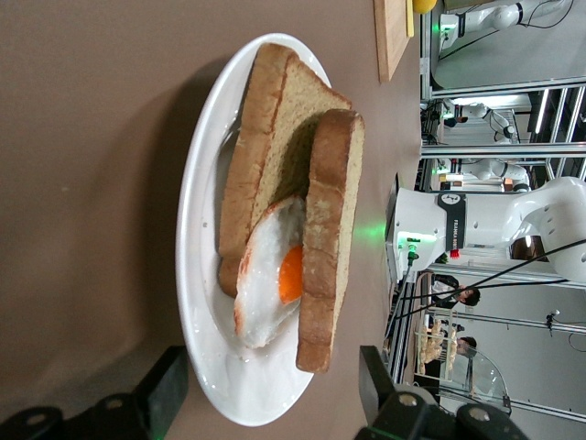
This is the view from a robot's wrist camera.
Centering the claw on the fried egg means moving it 0.3 centimeters left and 3.1 centimeters up.
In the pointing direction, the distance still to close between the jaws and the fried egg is 3.2 centimeters.
